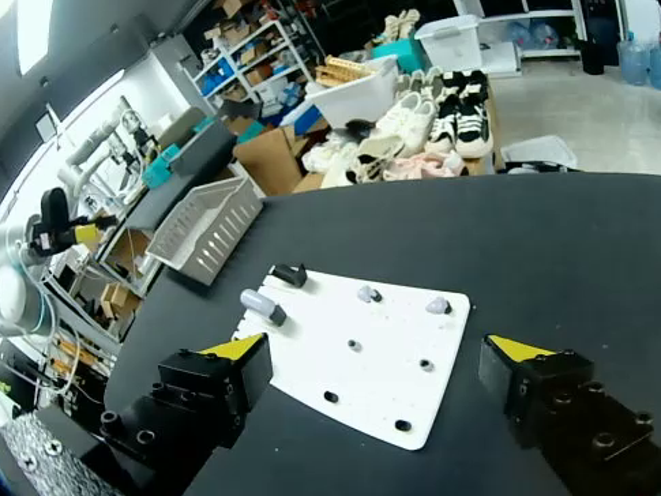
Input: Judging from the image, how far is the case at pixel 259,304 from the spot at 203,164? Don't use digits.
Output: one hundred thirty centimetres
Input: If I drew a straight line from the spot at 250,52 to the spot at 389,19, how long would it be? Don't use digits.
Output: two hundred seventy-four centimetres
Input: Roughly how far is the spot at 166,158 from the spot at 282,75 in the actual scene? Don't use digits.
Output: two hundred twenty-seven centimetres
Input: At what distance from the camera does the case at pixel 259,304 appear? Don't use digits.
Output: thirty-four centimetres
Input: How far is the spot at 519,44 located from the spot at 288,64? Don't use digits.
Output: two hundred seventy-six centimetres
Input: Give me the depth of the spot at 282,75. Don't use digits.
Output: three hundred thirty-two centimetres
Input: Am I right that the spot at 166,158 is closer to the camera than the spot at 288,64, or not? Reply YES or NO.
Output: YES
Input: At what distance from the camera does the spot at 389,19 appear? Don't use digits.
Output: one hundred fourteen centimetres
